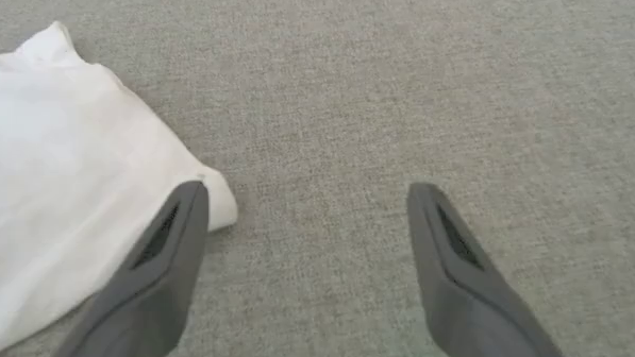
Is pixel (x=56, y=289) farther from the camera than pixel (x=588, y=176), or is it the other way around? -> Pixel (x=588, y=176)
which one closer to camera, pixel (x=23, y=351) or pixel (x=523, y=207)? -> Pixel (x=23, y=351)
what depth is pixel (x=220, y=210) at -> 14.2 centimeters
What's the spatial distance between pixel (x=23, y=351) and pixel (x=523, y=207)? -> 13.4 centimeters
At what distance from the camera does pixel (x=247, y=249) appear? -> 14.2 centimeters
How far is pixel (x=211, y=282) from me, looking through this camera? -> 13.6 centimeters
